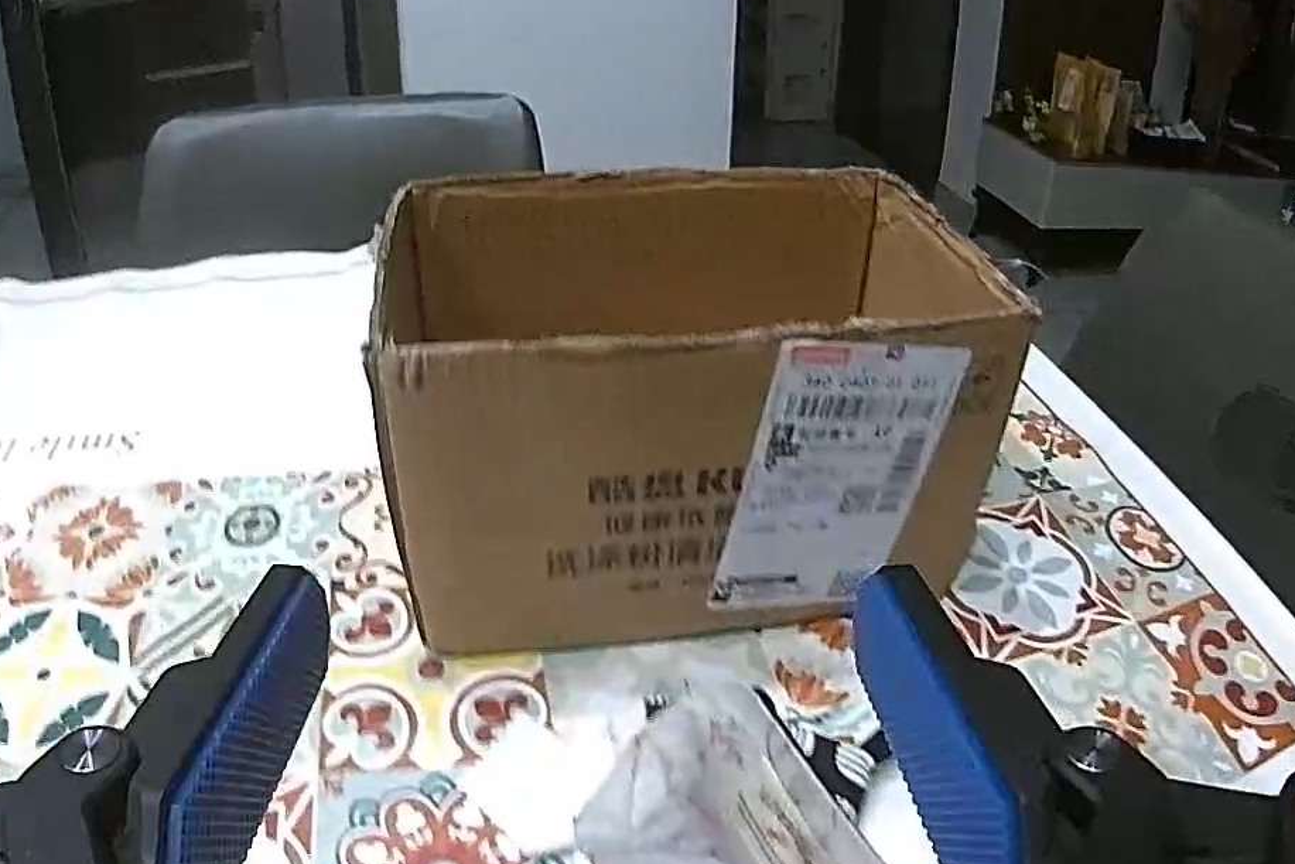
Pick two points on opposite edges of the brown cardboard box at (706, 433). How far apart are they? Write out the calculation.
Physical size ≈ 20.6 cm
Edge pixels: (692, 172), (718, 628)
Size in the image = √((718 − 692)² + (628 − 172)²) = 457 px
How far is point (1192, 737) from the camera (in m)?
0.280
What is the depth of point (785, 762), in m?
0.230
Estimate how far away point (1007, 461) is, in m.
0.455
